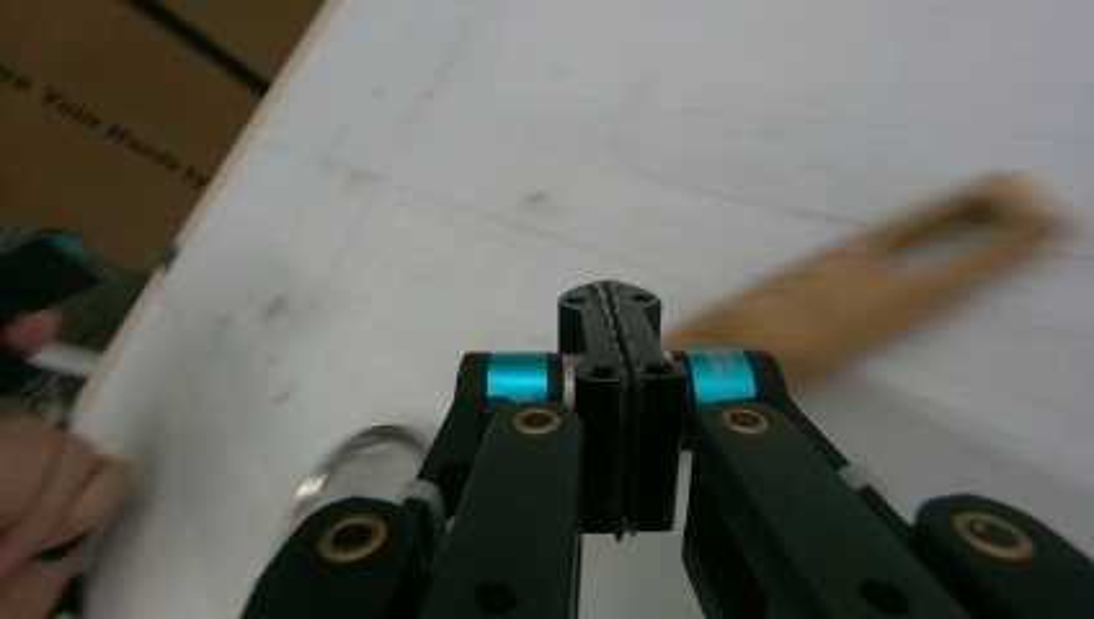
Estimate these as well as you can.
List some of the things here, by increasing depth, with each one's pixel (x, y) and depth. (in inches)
1. wooden spatula: [873, 287]; 4.6 in
2. cardboard box: [114, 130]; 57.5 in

